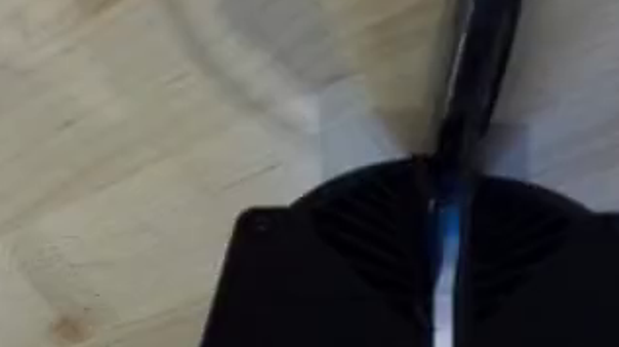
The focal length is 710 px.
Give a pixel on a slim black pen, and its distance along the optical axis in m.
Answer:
(479,30), 0.182 m

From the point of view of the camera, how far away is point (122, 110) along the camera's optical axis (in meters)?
0.22

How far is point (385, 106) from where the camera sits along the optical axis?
203 millimetres

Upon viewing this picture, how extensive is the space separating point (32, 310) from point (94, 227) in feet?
0.14

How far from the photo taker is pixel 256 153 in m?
0.22

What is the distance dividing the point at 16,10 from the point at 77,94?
0.03m

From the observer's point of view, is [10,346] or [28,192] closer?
[28,192]

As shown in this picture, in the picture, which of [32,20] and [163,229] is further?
[163,229]

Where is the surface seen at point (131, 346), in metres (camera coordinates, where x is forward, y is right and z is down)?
(0.264, -0.059, 0.058)

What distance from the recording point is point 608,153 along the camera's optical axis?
0.20 meters

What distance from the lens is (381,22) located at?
0.627 feet

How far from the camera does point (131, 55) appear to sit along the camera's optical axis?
0.694 feet

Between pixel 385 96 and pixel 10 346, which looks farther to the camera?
pixel 10 346

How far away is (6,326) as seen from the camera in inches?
10.63

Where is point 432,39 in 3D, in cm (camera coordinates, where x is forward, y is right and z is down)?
(19.0, 3.3, -3.6)

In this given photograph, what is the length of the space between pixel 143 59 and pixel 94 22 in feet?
0.05

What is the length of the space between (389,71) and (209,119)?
0.06 metres

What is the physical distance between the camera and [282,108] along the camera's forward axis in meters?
0.21
